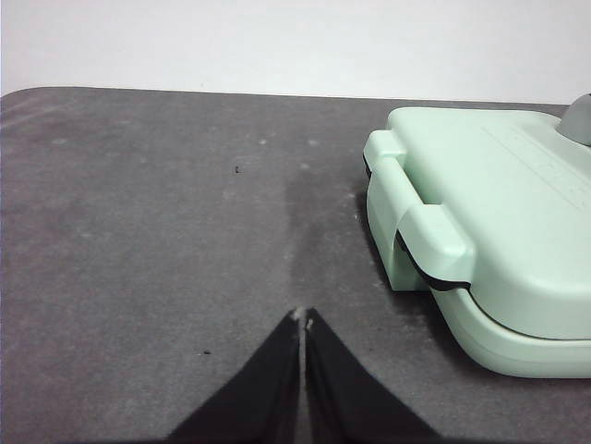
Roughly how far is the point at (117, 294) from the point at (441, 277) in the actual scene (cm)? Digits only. 21.1
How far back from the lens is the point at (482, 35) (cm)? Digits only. 67.0
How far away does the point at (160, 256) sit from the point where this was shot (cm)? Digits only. 32.4
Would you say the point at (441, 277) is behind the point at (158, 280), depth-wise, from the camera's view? no
